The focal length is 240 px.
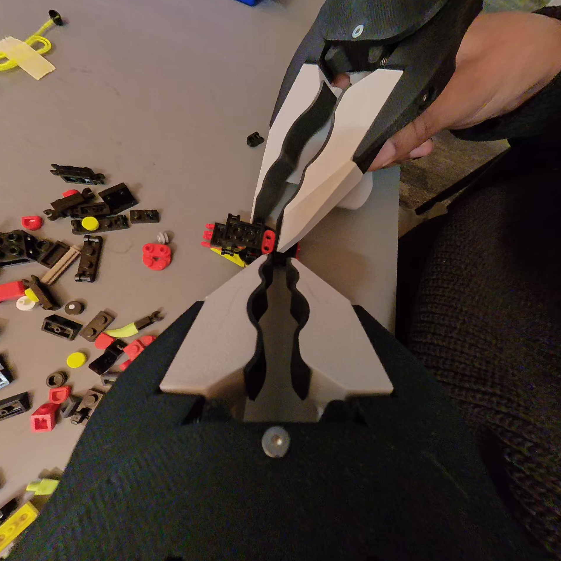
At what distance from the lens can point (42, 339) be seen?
0.128 meters

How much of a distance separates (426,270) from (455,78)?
0.387ft

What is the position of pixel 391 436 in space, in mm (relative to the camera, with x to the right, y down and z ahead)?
(24, 34, 51)

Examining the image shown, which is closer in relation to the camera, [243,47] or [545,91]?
[545,91]

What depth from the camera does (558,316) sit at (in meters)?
0.130

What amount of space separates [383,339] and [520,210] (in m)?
0.196

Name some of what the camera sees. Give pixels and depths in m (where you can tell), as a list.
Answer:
- taped yellow cord (26, 50)
- red round plate (156, 256): 0.149 m
- grey table (187, 105): 0.184 m

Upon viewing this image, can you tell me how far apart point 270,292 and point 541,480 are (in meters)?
0.160

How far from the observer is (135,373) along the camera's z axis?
0.068 meters

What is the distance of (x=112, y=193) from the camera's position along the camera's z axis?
0.476 feet

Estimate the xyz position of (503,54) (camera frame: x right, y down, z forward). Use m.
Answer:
(0.122, -0.123, 0.129)

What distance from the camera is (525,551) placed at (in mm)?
40

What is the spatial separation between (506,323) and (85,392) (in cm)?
23.9

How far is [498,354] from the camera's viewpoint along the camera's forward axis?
13.2cm

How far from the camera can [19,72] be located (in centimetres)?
15.7

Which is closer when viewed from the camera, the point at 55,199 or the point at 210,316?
the point at 210,316

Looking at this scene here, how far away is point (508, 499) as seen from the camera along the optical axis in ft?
0.358

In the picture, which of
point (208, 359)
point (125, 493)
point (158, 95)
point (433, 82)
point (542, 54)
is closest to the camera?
point (125, 493)
